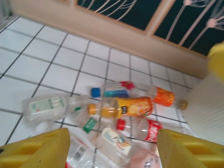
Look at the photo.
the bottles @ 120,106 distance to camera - 39 centimeters
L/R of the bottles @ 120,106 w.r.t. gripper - right
